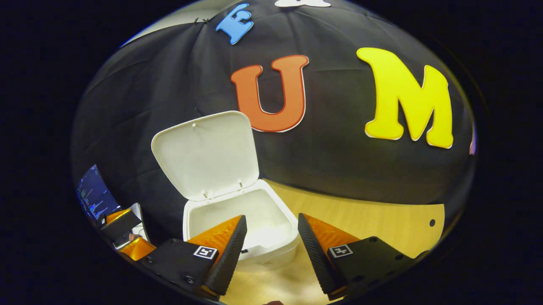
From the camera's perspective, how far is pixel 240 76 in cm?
53.5

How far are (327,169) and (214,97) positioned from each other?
0.747 meters

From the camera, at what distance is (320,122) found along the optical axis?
0.431m

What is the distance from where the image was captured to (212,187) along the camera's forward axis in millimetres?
281

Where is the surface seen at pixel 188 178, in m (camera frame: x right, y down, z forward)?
(-0.176, 0.062, 0.245)

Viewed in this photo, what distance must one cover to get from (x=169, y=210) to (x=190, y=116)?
0.756 metres

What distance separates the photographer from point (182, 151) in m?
0.219

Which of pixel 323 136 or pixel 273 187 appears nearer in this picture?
pixel 323 136

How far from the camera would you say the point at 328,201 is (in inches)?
21.78

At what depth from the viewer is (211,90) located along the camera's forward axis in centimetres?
68.5

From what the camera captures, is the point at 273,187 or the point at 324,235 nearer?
the point at 324,235

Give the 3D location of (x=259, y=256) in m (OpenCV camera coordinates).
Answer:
(-0.019, 0.181, 0.149)

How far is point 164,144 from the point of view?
0.195 metres

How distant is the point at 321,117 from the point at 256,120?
290mm

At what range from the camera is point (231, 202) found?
1.006ft

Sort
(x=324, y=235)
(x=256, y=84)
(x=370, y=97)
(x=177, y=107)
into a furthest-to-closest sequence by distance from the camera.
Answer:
1. (x=177, y=107)
2. (x=256, y=84)
3. (x=370, y=97)
4. (x=324, y=235)

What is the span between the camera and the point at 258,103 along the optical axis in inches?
21.46

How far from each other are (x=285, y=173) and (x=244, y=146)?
41.2cm

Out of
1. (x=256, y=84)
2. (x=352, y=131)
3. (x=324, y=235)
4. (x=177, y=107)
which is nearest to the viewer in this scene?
(x=324, y=235)

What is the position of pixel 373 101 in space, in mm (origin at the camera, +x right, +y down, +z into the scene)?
(303, -176, 290)

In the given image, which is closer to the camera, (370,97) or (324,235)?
(324,235)

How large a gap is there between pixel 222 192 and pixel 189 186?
0.267ft

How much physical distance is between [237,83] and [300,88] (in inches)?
12.88
